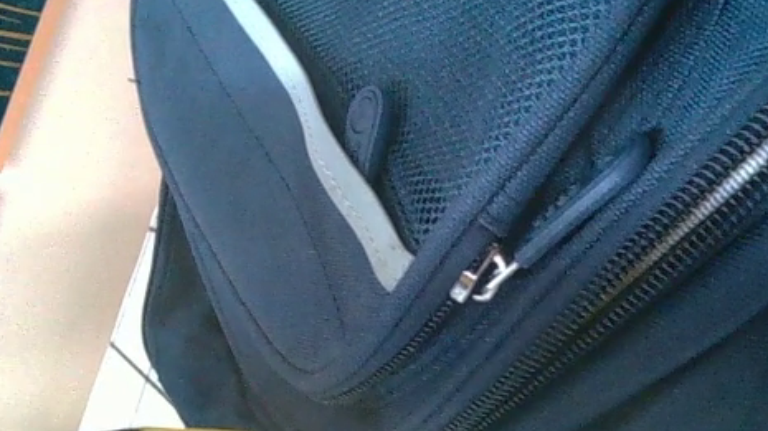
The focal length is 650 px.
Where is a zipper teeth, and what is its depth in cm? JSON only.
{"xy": [722, 190], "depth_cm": 9.6}
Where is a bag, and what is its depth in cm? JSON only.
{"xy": [578, 205], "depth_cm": 11.0}
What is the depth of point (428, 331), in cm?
13.2
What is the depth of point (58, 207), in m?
0.557
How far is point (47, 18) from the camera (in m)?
0.533
